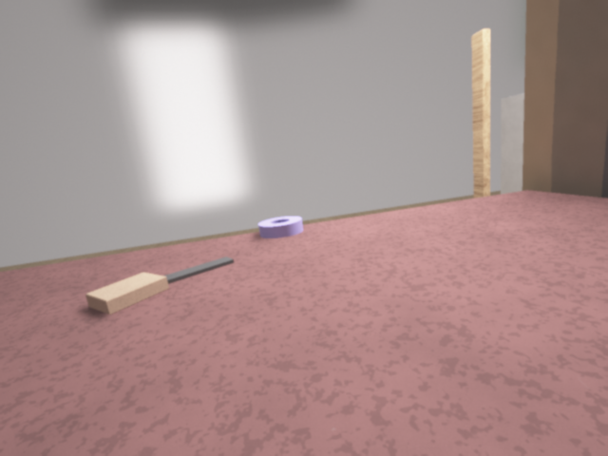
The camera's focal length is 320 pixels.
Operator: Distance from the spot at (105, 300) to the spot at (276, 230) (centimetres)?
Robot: ~24.9 cm.
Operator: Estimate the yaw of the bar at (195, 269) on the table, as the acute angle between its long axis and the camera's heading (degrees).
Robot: ~54°.
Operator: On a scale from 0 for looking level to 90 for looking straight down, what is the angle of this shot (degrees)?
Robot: ~13°.
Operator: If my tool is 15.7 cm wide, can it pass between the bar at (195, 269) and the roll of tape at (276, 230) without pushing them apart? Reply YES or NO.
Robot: NO.
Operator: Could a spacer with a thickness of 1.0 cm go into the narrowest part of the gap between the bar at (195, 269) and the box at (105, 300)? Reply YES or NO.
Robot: NO.
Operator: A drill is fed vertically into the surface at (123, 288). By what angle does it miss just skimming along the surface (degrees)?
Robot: ~89°.
